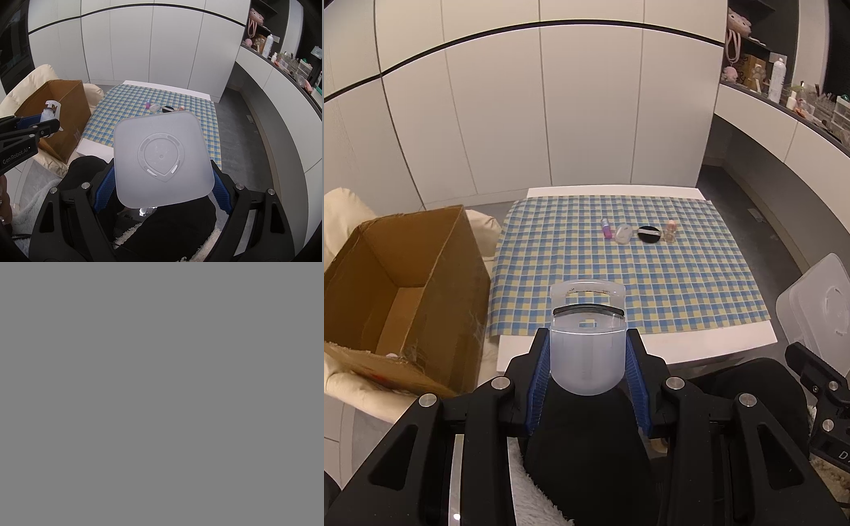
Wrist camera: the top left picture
- I need to know which of the frosted square plastic box at (161, 159) and the surface at (132, 80) is farther from the camera.
- the surface at (132, 80)
- Estimate how far the frosted square plastic box at (161, 159) lies from the surface at (249, 153) in the physical scene. (in centimeters)
- about 127.8 cm
- Straight-line distance, the surface at (113, 104) to the surface at (152, 38) (centimeters)?
- about 90.3 cm
- Depth estimate for the surface at (168, 153), please. (in centimeters)
- about 9.9 cm
- At what distance from the camera does the surface at (249, 153) appear (centimeters)?
- about 99.5 cm
- Looking at this photo, is the surface at (113, 104) or the surface at (189, 131) farther from where the picture was taken?
- the surface at (113, 104)
